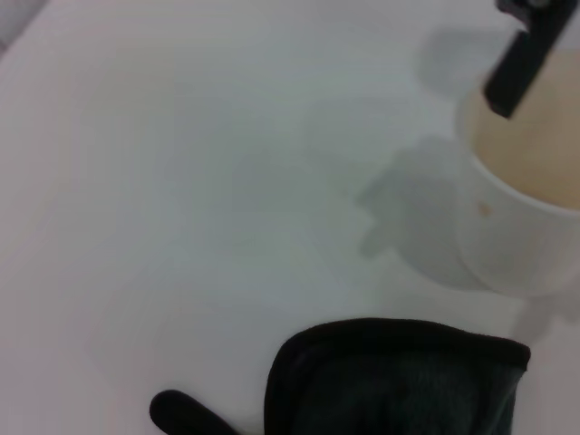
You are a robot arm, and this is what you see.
Question: Distance of point [43, 101] from the lens, in cm?
Answer: Somewhere near 33.9 cm.

Question: How far is point [140, 118] from me, looking through this camera, in cm?
Answer: Close to 32.1 cm.

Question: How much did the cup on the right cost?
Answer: The photo can't tell how much the cup cost.

Question: hey which is further back, the white paper cup at [507, 227] or point [419, 66]
Answer: That would be point [419, 66].

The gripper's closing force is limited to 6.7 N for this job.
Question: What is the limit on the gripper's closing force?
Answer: 6.7 N

Question: What's the distance from my viewpoint to the spot at [399, 385], in cm?
Answer: 21.0 cm or so.

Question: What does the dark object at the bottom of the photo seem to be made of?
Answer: It seems to be made of a soft, fabric-like material.

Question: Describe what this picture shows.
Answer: A blurry close-up shows a white cup with a small brownish mark at the right of a pale surface, a black fabric-like object at the bottom, and a dark part poking in at the top right.

